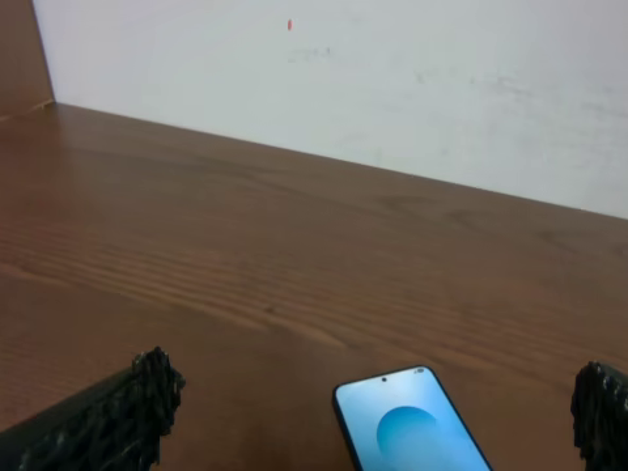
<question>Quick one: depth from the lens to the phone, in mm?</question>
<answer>258</answer>
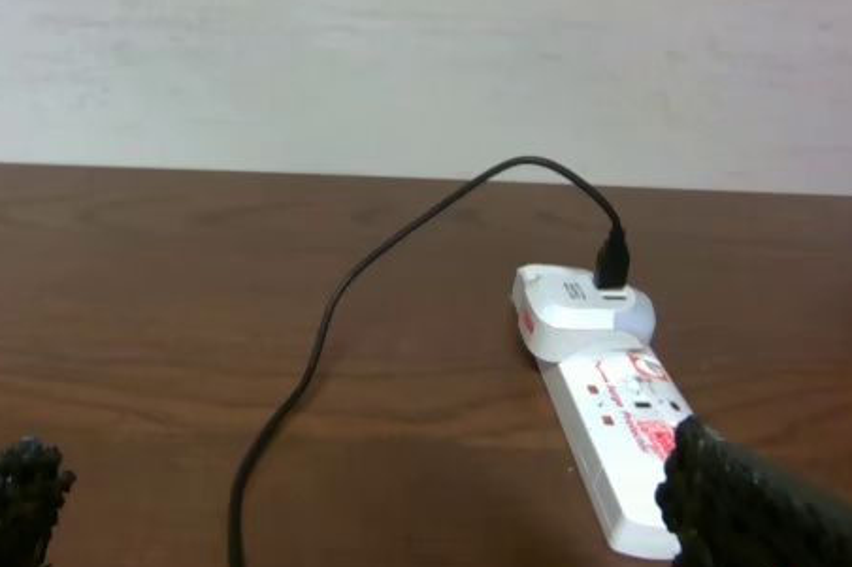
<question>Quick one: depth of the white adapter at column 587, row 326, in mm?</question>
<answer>329</answer>
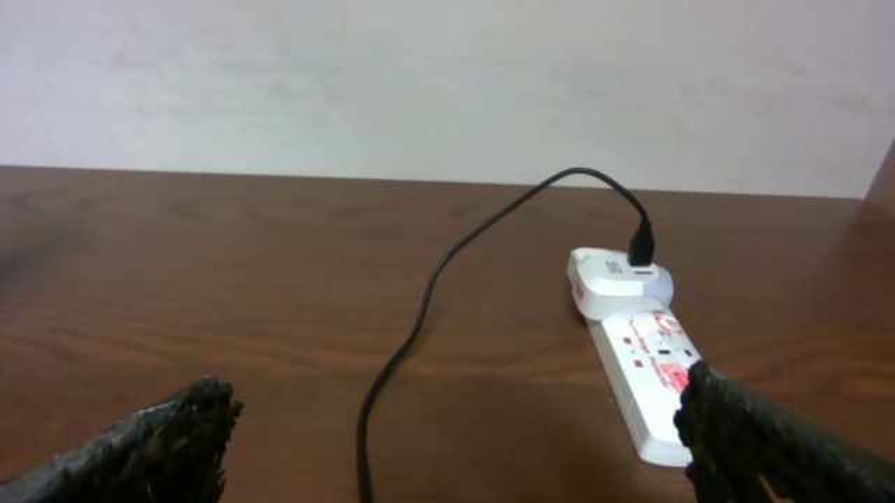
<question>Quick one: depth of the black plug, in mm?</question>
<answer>336</answer>
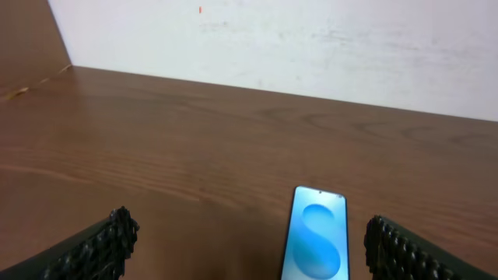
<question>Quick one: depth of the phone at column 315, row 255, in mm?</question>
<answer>292</answer>
